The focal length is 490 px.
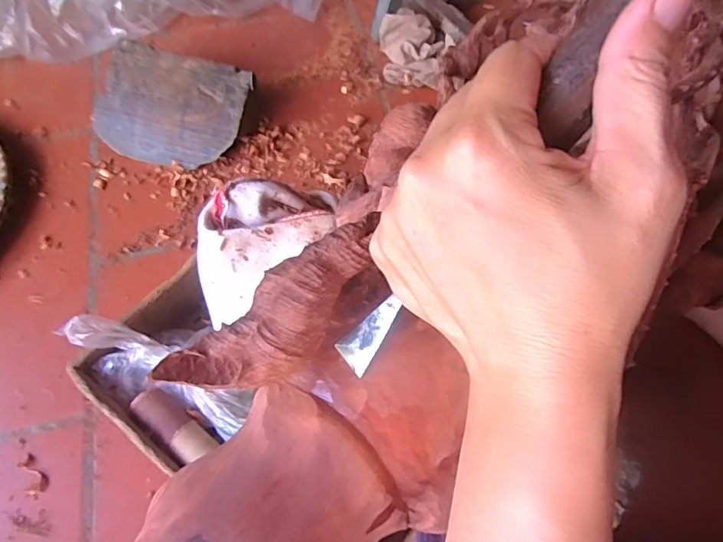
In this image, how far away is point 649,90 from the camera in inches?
5.30

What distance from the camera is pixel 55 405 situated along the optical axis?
0.50 metres

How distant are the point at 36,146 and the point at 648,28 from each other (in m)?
0.73

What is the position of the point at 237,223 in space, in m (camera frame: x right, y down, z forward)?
(-0.104, -0.040, 0.416)

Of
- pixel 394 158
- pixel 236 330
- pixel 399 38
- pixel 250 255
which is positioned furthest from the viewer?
pixel 399 38

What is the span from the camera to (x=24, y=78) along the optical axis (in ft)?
2.31

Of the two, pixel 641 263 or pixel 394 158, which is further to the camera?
pixel 394 158

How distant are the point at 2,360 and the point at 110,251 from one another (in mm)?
156

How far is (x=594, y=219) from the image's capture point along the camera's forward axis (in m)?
0.13

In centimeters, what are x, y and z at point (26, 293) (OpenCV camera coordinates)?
(-37.5, 2.5, 55.2)

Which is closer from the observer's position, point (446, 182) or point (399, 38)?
point (446, 182)

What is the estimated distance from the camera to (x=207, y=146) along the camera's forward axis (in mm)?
626

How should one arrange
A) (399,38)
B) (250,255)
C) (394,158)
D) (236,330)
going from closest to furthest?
(236,330)
(394,158)
(250,255)
(399,38)

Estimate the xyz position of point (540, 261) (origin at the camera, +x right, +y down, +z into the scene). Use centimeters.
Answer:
(5.0, -0.3, 13.7)

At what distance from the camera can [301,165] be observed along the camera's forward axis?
2.109 ft

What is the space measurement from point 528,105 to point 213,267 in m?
0.30

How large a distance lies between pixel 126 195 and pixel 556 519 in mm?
618

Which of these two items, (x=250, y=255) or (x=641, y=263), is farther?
(x=250, y=255)

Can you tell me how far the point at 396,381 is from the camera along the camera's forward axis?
205mm

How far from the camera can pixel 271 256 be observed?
393 millimetres

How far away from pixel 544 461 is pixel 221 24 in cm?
82.6

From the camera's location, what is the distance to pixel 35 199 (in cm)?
60.7
